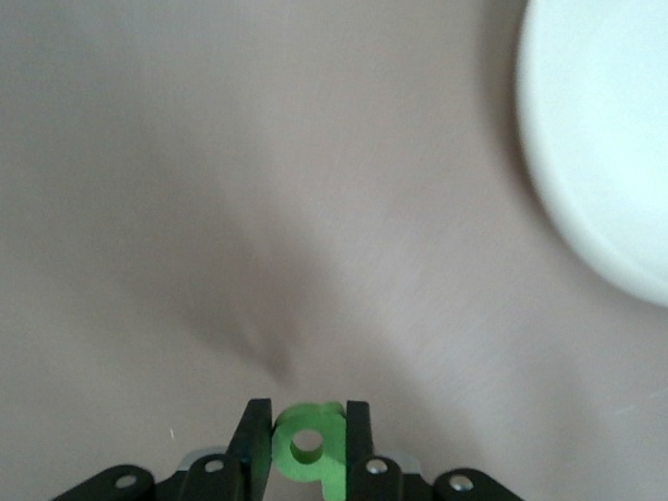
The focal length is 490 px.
The camera depth at pixel <261, 387> is 212 millimeters.
The real-world distance between pixel <261, 387> and pixel <96, 225> is approximately 95 millimeters.
The camera depth at pixel <225, 306> is 204 millimeters.
The z-distance from the camera to pixel <478, 23> is 196 millimeters.
The actual distance between pixel <56, 8> and pixel <362, 421> is close to 178 millimeters.
distance from pixel <225, 306> to pixel <478, 23> is roughly 154 millimeters
Between pixel <324, 434> and pixel <96, 225>, the one that lies farther from the camera is pixel <96, 225>.
Pixel <56, 8> is at a depth of 177 millimeters.
